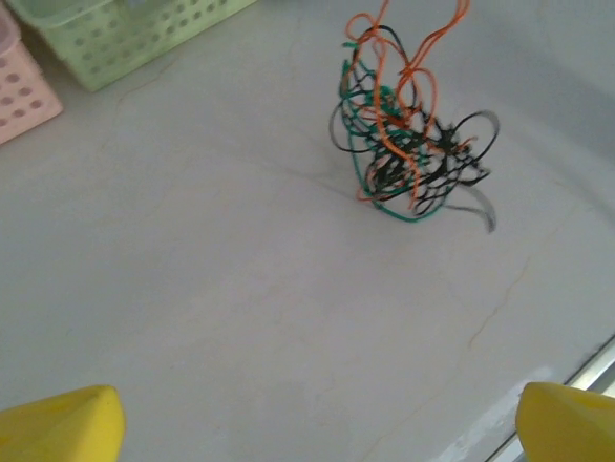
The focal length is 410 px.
Query: Which way, left or right, should the robot turn its wrist to bring the green basket at pixel (104, 39) to the middle of the picture?
Result: left
Query: After a vertical flip of this frame, where would the pink basket at pixel (15, 99) appear: right or left?
Result: left
Query: Suppose a robot must pull the green basket at pixel (104, 39), not push it, so it lines up with the image centre. Which side of the green basket at pixel (104, 39) should the gripper hold, left or right?
Result: right
